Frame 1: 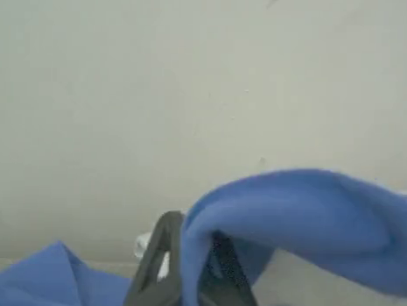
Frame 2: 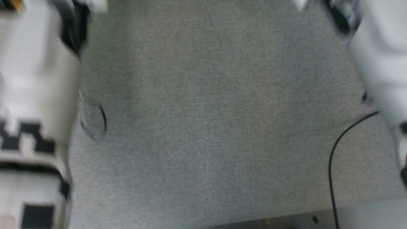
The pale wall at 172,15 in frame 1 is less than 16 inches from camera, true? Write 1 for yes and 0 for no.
1

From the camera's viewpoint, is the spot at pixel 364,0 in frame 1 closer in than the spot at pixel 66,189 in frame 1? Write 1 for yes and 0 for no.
1

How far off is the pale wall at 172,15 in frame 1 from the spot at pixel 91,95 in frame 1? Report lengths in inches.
3.1

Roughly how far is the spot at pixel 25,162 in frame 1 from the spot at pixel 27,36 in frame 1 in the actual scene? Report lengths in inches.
4.0

